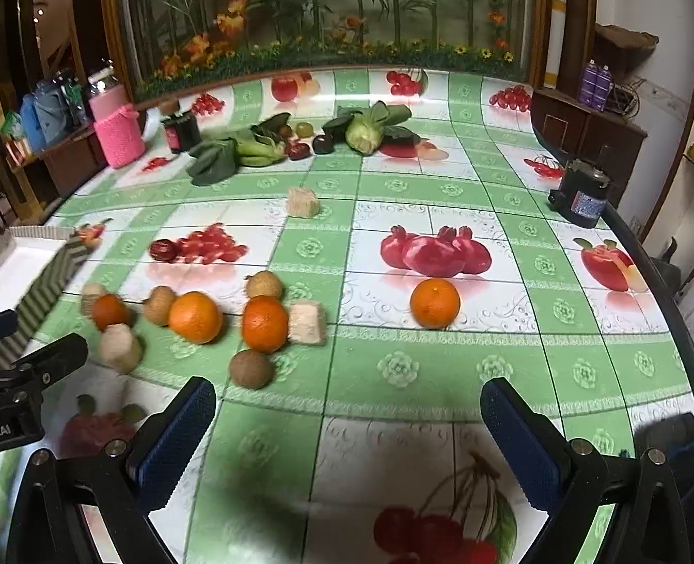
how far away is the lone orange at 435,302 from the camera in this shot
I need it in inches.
Relative to the camera, the lone orange at 435,302 sits at a depth of 7.0 inches.

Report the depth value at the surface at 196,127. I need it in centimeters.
The estimated depth of the surface at 196,127 from the camera is 42.8 centimeters.

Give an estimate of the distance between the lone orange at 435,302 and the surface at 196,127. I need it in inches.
The straight-line distance between the lone orange at 435,302 and the surface at 196,127 is 18.3 inches.

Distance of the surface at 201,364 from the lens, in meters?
The camera is separated from the surface at 201,364 by 0.176 meters.

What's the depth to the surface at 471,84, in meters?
In this image, the depth of the surface at 471,84 is roughly 0.432 meters.

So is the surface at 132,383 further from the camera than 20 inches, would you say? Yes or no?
No

